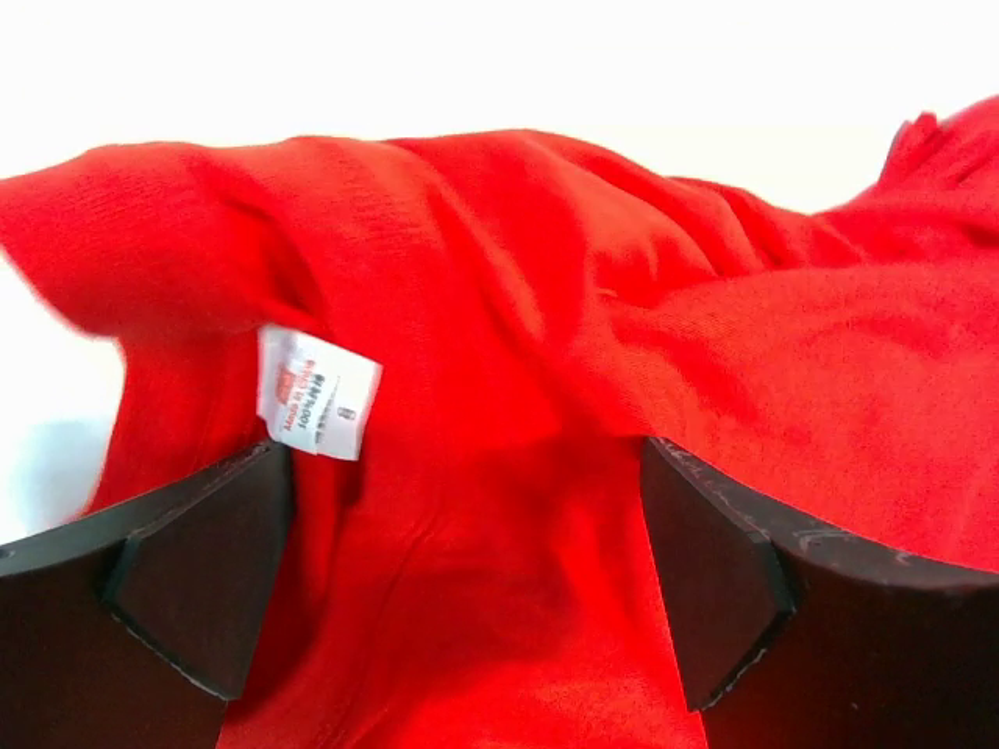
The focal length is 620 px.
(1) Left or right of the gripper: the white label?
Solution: left
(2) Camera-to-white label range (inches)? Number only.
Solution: 5.1
